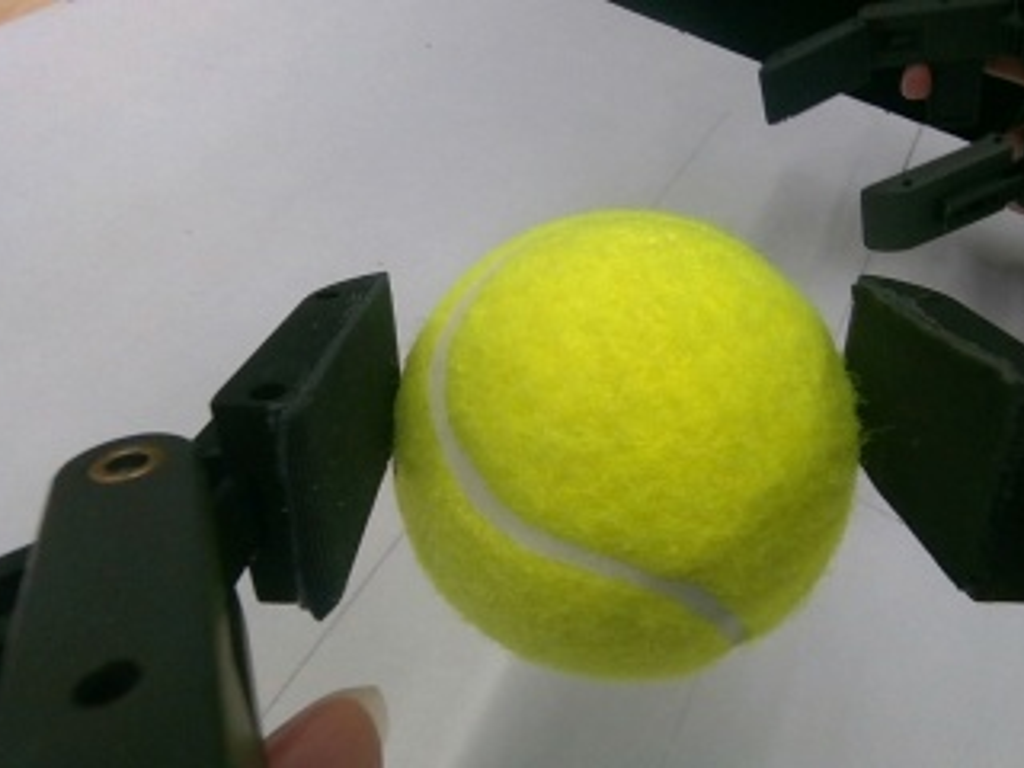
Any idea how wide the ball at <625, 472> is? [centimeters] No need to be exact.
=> approximately 5 cm
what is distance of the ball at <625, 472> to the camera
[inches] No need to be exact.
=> approximately 3 in
